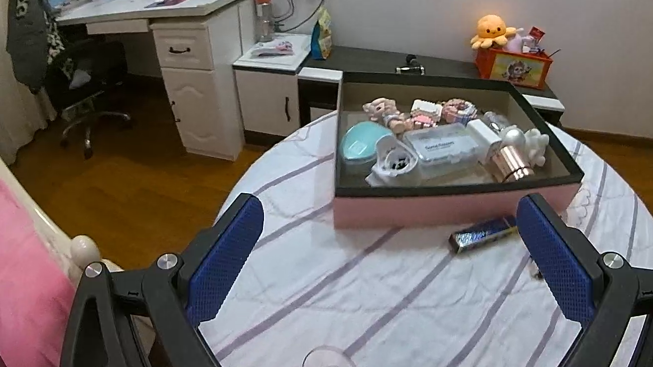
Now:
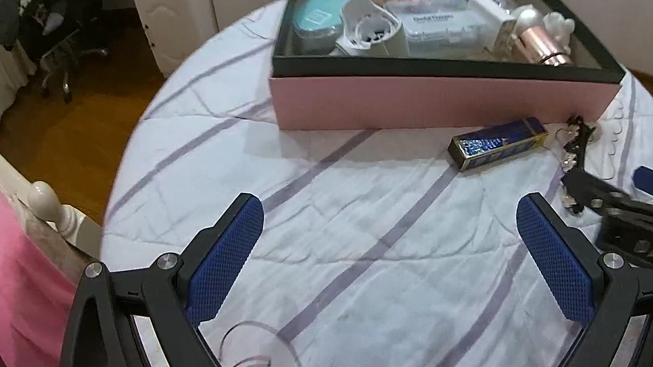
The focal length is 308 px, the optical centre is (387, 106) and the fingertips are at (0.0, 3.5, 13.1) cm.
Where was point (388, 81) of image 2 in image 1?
[409, 200]
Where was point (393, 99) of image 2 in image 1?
[412, 210]
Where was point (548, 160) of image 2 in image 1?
[519, 245]
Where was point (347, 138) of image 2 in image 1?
[381, 234]
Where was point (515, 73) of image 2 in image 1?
[496, 188]
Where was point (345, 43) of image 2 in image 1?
[378, 169]
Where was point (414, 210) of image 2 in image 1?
[426, 280]
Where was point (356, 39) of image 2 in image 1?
[385, 166]
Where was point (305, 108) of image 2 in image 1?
[352, 215]
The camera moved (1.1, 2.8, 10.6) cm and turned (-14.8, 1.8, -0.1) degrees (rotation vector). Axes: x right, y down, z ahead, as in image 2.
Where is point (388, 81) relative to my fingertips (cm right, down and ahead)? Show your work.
Match in image 1: (409, 200)
Lens distortion: too large to triangulate
Depth ~ 17.9 cm
Right of the camera = (x - centre x) * depth / focal length = (388 - 387) * 17.9 / 308 = 0.1 cm
Down from the camera = (y - centre y) * depth / focal length = (81 - 106) * 17.9 / 308 = -1.5 cm
From the fingertips = (right, down, depth) - fingertips = (0.1, -1.5, 17.9) - (0.0, 3.5, 13.1) = (0.1, -5.0, 4.8) cm
Between the fingers? no
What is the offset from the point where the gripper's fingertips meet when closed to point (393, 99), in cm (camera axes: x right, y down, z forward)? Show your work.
Match in image 1: (412, 210)
Lens distortion: too large to triangulate
Depth ~ 19.1 cm
Right of the camera = (x - centre x) * depth / focal length = (393 - 387) * 19.1 / 308 = 0.4 cm
Down from the camera = (y - centre y) * depth / focal length = (99 - 106) * 19.1 / 308 = -0.4 cm
From the fingertips = (right, down, depth) - fingertips = (0.4, -0.4, 19.1) - (0.0, 3.5, 13.1) = (0.4, -3.9, 6.0) cm
Between the fingers? no
